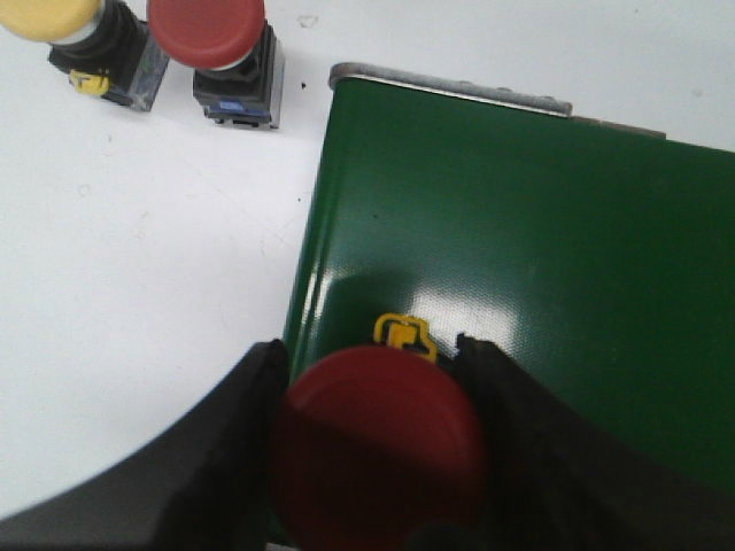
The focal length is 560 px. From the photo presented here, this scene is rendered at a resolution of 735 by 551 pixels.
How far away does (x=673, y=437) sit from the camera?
18.2cm

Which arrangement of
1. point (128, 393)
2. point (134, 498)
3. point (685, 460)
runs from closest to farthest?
point (134, 498), point (685, 460), point (128, 393)

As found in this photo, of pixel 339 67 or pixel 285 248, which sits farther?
pixel 285 248

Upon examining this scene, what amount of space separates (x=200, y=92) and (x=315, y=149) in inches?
2.26

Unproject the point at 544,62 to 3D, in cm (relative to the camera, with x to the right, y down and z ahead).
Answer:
(8.2, -8.8, 26.4)

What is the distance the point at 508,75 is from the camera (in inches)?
10.38

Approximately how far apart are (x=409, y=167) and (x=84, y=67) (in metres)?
0.137

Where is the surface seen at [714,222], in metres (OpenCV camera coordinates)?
(0.114, -0.010, 0.188)

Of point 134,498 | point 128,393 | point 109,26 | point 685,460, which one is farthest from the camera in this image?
point 128,393

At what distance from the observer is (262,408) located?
0.090m

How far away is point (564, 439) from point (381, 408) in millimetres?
30

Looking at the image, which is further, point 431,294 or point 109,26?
point 109,26

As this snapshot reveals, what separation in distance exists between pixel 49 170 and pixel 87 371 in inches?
3.63

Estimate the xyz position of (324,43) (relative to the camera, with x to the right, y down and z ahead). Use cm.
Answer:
(-2.0, -9.8, 26.5)

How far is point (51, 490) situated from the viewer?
0.246 metres

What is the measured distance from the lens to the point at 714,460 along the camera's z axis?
18.1 centimetres

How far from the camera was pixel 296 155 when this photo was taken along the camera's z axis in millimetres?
260

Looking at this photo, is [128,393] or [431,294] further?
[128,393]

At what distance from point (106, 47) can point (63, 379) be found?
0.465 ft

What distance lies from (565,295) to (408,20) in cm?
15.4

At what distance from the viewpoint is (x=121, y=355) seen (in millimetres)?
252

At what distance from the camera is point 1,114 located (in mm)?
261

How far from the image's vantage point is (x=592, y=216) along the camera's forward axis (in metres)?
0.188
